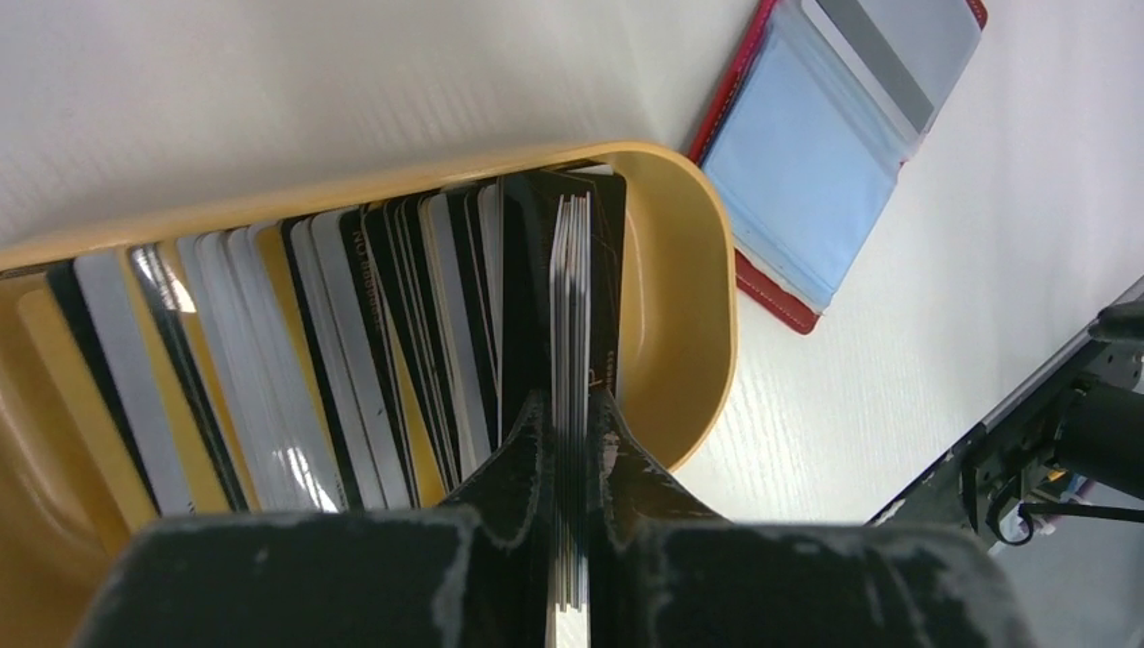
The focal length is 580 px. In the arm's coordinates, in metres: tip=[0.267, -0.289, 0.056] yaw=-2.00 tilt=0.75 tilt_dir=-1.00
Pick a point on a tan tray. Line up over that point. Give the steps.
Tan tray: pixel (677, 309)
Where the gripper would land: (509, 350)
Error right in the picture ≈ 0.049 m
Error up in the picture ≈ 0.013 m
Picture right, in the arm's axes = (cos(yaw), sin(yaw)) = (cos(-2.00), sin(-2.00)) = (-0.416, -0.909)
Picture up, in the arm's axes = (-sin(yaw), cos(yaw)) = (0.909, -0.416)
Move = error right · picture right + error up · picture up = 0.049 · (-0.416, -0.909) + 0.013 · (0.909, -0.416) = (-0.009, -0.050) m
Goal = tip + move = (0.267, -0.289) + (-0.009, -0.050) = (0.258, -0.339) m
Distance to move = √((-0.009)² + (-0.050)²) = 0.051 m
Lined up to begin with (within 0.02 m)? 0.051 ≥ 0.02, so no
